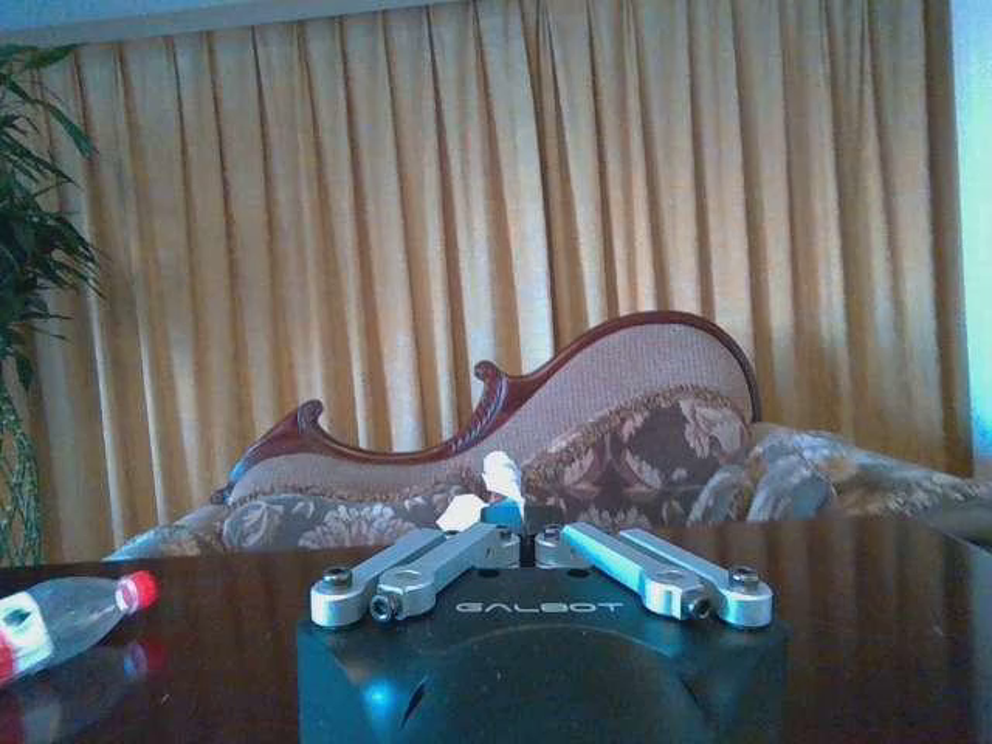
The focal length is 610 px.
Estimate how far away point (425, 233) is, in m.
2.397
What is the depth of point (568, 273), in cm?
240.2
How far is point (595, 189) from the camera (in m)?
2.378
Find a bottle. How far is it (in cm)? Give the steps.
Position in the image: (61, 616)
Endpoints: (56, 578), (84, 650)
Apparent size = sqrt((84 - 56)^2 + (650 - 578)^2) = 77 px
True size ≈ 6.3 cm
Distance from the camera = focal length * true size / apparent size = 610 * 6.3 / 77 = 49.9 cm
